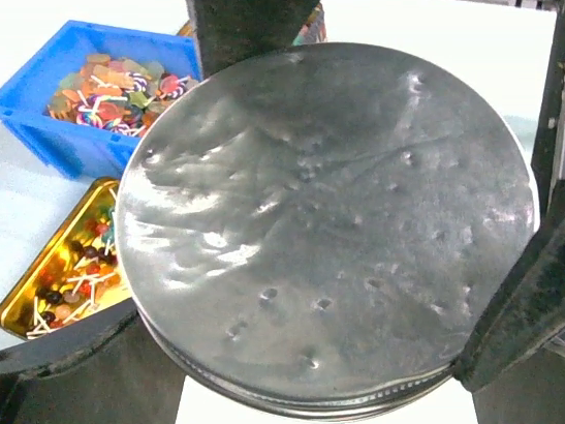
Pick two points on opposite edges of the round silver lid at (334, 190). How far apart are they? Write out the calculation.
Actual span ≈ 8.0 cm
Endpoints: (216, 389), (414, 57)
Span in pixels = √((414 - 216)² + (389 - 57)²) = 387 px
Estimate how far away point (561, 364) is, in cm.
7.3
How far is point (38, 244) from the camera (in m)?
0.492
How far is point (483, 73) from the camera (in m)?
0.564
